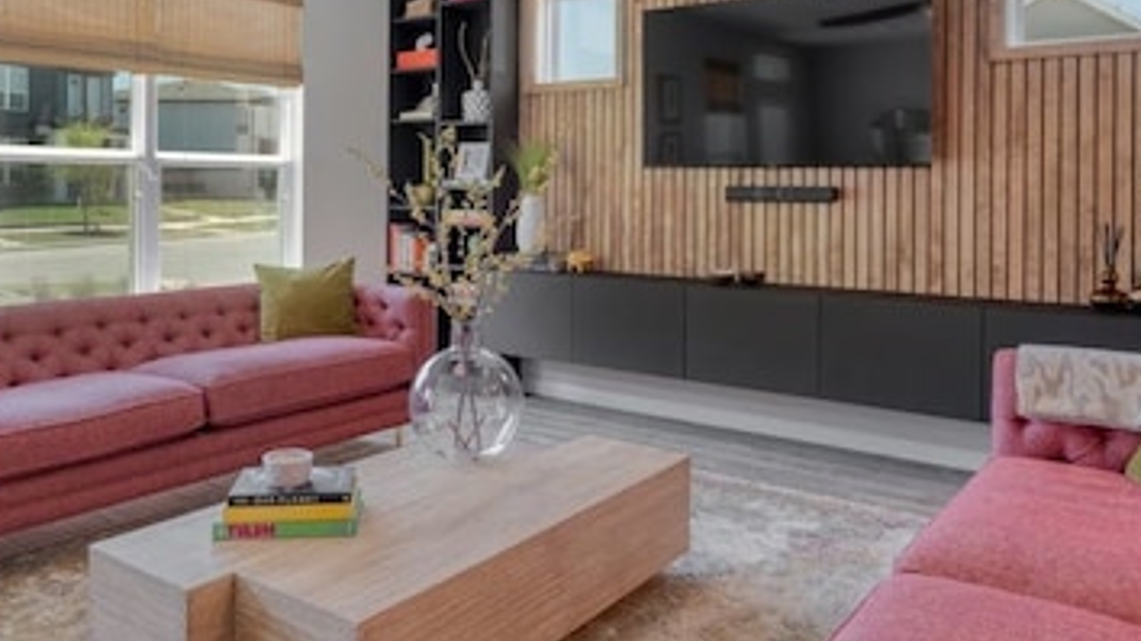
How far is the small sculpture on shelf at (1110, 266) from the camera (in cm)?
387.3
